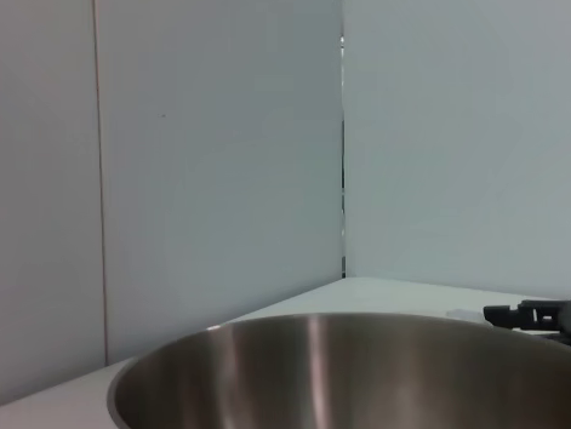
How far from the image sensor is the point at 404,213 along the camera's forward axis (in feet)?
2.92

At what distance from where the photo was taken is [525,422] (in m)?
0.35

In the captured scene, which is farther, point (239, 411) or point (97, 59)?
point (97, 59)

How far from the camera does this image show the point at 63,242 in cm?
58.0

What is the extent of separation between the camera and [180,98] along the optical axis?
672 millimetres

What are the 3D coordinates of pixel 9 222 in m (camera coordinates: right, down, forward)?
(-0.200, 0.006, 0.539)

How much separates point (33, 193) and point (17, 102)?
0.223 ft

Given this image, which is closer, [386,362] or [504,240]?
[386,362]

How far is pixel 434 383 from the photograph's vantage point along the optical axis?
389 millimetres

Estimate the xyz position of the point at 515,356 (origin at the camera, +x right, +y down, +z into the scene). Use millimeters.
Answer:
(112, 69, 363)

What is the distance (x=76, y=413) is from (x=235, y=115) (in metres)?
0.34

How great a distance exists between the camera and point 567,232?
2.625 feet

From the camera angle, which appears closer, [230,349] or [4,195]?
[230,349]

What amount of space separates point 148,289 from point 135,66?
19.6 centimetres

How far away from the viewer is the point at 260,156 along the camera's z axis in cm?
77.7

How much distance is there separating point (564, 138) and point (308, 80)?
0.28 m

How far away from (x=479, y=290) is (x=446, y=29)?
11.83 inches

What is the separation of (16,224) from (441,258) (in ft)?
1.67

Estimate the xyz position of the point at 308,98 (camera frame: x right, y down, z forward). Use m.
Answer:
(0.026, -0.133, 0.843)

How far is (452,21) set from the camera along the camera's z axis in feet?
2.70

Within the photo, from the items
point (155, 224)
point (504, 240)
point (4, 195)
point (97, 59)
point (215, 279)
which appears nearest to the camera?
point (4, 195)

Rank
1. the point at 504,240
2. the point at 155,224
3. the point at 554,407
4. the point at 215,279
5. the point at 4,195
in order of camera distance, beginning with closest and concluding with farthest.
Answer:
1. the point at 554,407
2. the point at 4,195
3. the point at 155,224
4. the point at 215,279
5. the point at 504,240

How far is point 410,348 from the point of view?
1.305 ft
